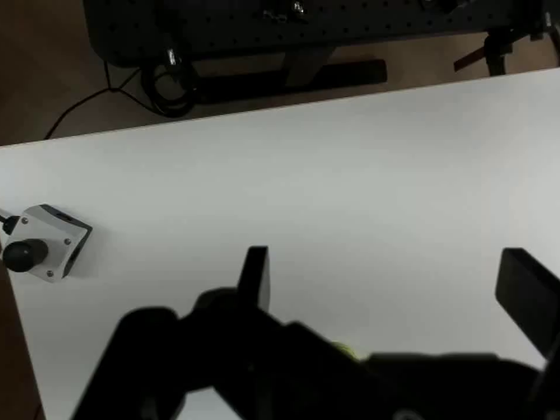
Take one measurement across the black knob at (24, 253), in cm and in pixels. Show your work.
Actual size ~ 3.6 cm
Edges: (22, 240), (28, 270)
Apparent size = sqrt((28 - 22)**2 + (270 - 240)**2) = 31 px
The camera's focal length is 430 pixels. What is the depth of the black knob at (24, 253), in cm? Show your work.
Depth = focal length * actual size / apparent size = 430 * 3.6 / 31 = 49.9 cm
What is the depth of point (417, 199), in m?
0.671
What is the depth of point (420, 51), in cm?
139.4
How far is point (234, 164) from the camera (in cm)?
62.4
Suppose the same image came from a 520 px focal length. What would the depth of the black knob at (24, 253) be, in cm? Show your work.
Depth = focal length * actual size / apparent size = 520 * 3.6 / 31 = 60.4 cm
